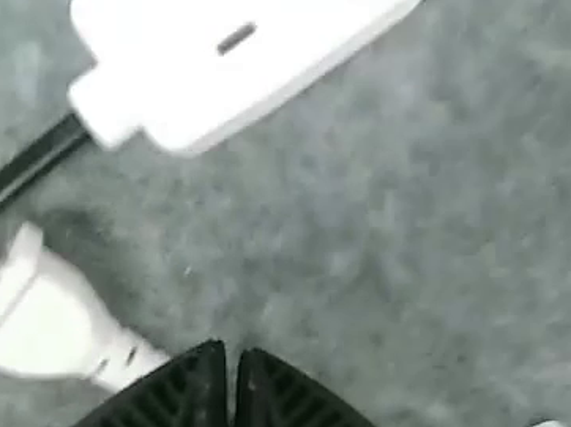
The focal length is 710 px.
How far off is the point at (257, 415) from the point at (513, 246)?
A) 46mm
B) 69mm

B

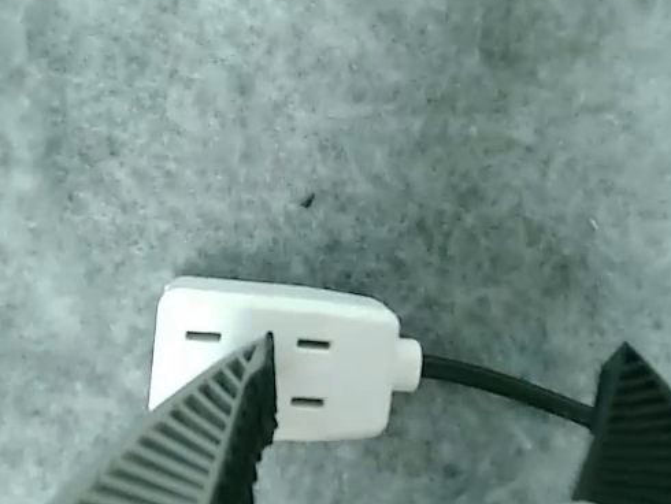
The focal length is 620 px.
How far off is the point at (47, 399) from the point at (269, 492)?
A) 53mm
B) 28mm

A

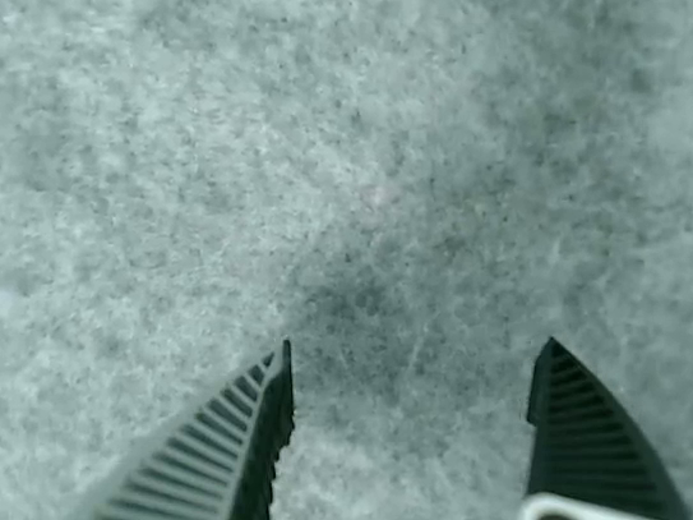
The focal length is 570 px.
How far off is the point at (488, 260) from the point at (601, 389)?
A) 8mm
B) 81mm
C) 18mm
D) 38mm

D

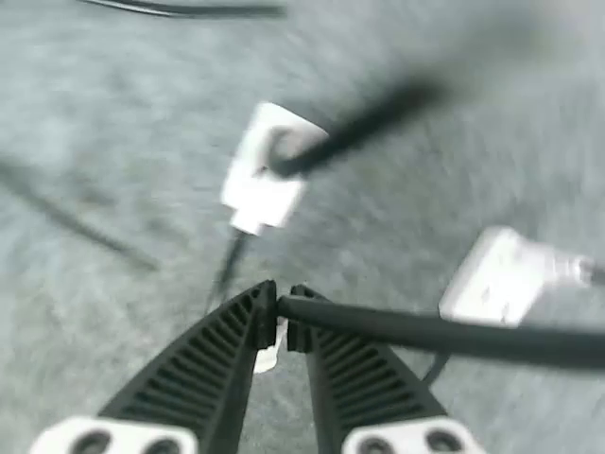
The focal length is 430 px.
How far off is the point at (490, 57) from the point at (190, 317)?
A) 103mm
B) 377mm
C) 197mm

C

